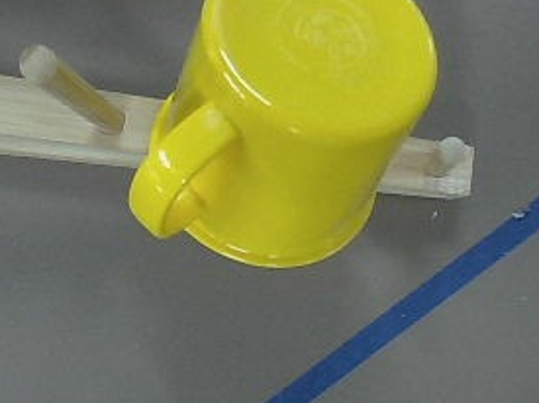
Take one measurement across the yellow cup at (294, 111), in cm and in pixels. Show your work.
Physical size ≈ 6.1 cm
Edges: (184, 65), (392, 152)
Apparent size = √((392 - 184)² + (152 - 65)²) = 225 px
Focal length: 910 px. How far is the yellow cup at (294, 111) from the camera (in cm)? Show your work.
Depth = focal length · physical size / apparent size = 910 · 6.1 / 225 = 24.7 cm
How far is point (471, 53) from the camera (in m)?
0.345
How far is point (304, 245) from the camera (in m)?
0.275
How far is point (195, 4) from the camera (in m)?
0.345
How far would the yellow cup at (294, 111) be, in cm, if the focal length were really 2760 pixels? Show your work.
Depth = focal length · physical size / apparent size = 2760 · 6.1 / 225 = 74.8 cm
